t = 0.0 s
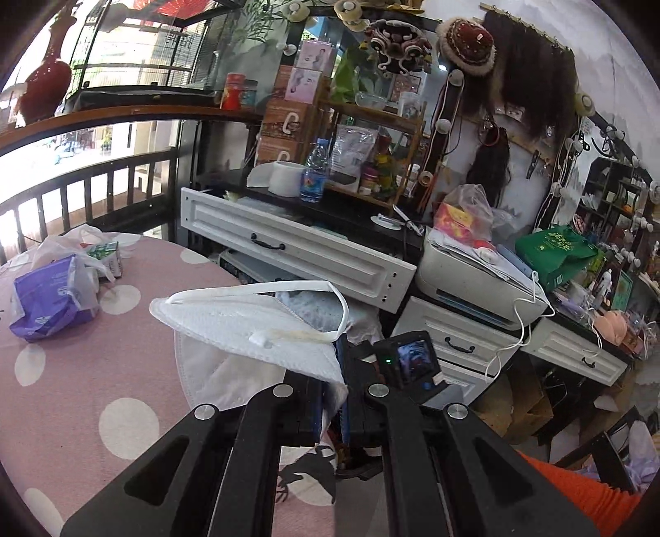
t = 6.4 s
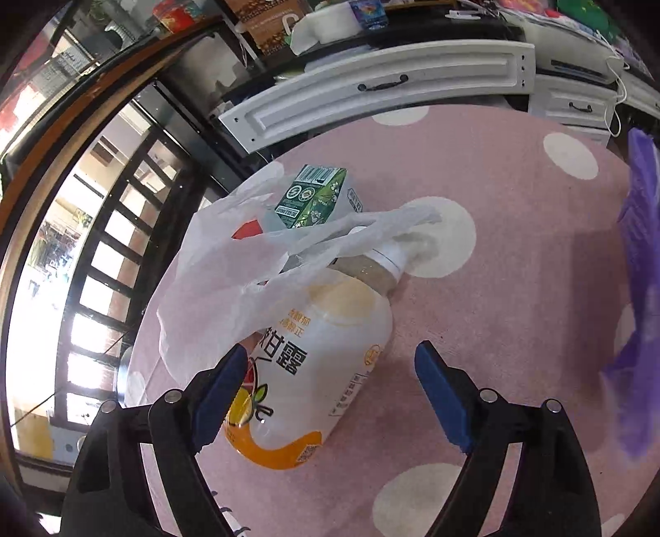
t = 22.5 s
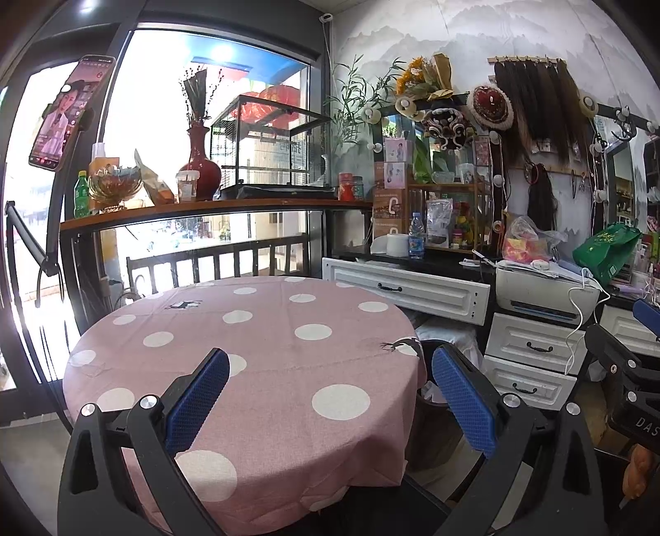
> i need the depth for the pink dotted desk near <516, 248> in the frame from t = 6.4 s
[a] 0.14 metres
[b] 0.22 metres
a
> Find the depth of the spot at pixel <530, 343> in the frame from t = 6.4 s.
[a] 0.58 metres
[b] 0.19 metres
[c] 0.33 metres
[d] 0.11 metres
d
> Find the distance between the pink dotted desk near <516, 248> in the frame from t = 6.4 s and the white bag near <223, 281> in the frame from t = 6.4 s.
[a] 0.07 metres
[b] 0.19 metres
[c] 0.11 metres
b
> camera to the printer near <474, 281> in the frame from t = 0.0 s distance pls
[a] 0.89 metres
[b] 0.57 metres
b
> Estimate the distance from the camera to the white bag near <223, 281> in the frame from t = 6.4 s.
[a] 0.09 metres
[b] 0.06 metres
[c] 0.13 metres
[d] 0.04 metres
c
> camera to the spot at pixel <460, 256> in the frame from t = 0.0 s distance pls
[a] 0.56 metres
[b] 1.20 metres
a
